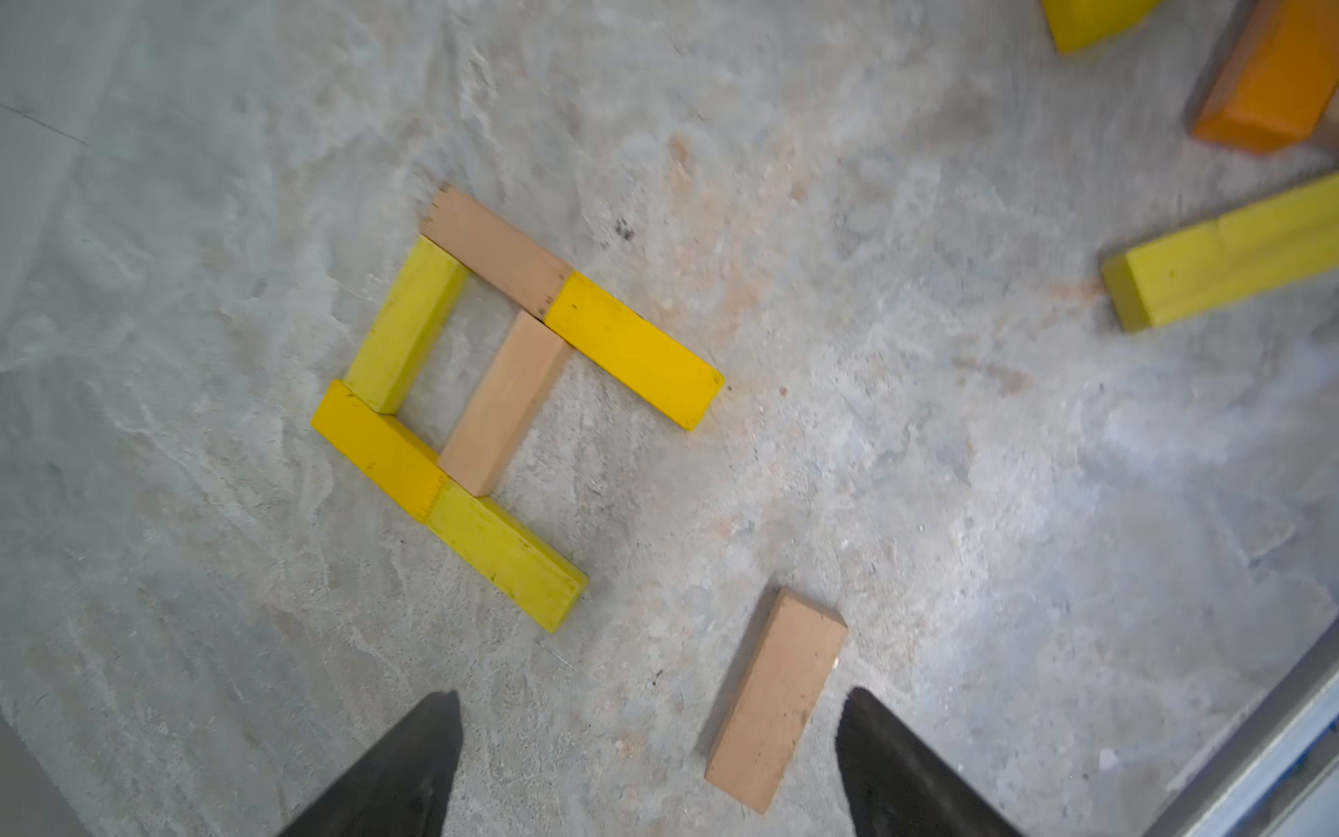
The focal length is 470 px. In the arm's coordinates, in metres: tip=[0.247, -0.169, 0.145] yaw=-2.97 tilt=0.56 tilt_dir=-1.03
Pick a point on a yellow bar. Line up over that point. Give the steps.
Yellow bar: pixel (518, 562)
Spot straight below the gripper: (712, 565)
Gap right in the picture ≈ -0.092 m
Gap up in the picture ≈ 0.001 m
Picture right, in the arm's axes = (cos(yaw), sin(yaw)) = (cos(-2.97), sin(-2.97)) = (-0.985, -0.171)
Picture up, in the arm's axes = (-sin(yaw), cos(yaw)) = (0.171, -0.985)
Move = gap right * picture right + gap up * picture up = -0.092 * (-0.985, -0.171) + 0.001 * (0.171, -0.985) = (0.091, 0.015) m
Goal = tip + move = (0.247, -0.169) + (0.091, 0.015) = (0.338, -0.154) m
Distance to move = sqrt(0.091^2 + 0.015^2) = 0.092 m
Lined up before moving (within 0.02 m)? 0.092 >= 0.02, so no
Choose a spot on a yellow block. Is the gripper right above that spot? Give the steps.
Yellow block: pixel (593, 321)
Spot straight below the gripper: (712, 565)
Gap right in the picture ≈ -0.053 m
Gap up in the picture ≈ 0.109 m
Picture right, in the arm's axes = (cos(yaw), sin(yaw)) = (cos(-2.97), sin(-2.97)) = (-0.985, -0.171)
Picture up, in the arm's axes = (-sin(yaw), cos(yaw)) = (0.171, -0.985)
Move = gap right * picture right + gap up * picture up = -0.053 * (-0.985, -0.171) + 0.109 * (0.171, -0.985) = (0.071, -0.098) m
Goal = tip + move = (0.247, -0.169) + (0.071, -0.098) = (0.318, -0.267) m
Distance to move = sqrt(0.071^2 + (-0.098)^2) = 0.121 m
Lined up (within 0.02 m)? 0.121 >= 0.02, so no
